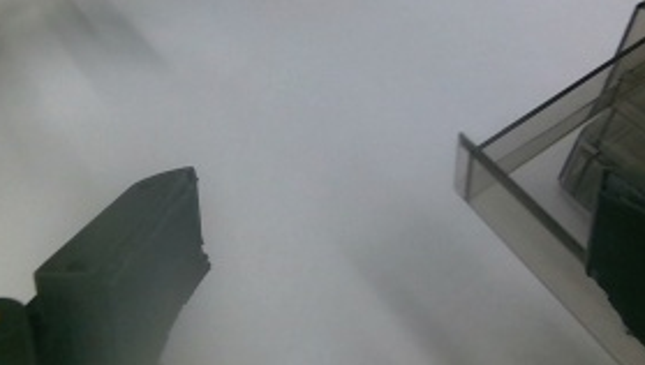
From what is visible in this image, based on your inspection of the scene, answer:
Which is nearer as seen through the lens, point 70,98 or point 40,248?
point 40,248

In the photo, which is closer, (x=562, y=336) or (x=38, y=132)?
(x=562, y=336)

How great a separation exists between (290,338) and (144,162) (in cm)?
13.0

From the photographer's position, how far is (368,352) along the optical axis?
8.03 inches

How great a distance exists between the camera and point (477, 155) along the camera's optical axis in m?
0.136

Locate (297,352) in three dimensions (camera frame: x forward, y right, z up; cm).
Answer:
(20.8, -1.0, -6.9)

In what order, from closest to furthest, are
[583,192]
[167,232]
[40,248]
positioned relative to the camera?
[167,232], [583,192], [40,248]

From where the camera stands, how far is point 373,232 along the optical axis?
0.767ft

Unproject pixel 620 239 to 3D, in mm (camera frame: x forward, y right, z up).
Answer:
(80, 49, -9)

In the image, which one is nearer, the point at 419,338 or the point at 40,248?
the point at 419,338

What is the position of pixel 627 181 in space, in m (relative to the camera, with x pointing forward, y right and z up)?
(0.079, 0.050, 0.000)

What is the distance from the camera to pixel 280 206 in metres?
0.249

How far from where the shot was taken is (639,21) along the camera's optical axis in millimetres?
153

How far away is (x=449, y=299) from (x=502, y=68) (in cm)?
14.3

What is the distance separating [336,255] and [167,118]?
134mm

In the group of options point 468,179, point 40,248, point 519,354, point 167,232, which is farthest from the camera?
point 40,248

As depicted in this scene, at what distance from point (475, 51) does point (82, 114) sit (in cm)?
23.7

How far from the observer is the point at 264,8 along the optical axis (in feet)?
1.122

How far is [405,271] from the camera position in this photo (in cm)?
22.1

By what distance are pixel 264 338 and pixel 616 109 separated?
0.540 feet

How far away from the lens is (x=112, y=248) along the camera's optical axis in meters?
0.071

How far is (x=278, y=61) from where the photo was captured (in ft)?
1.013

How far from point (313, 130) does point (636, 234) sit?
20.8cm
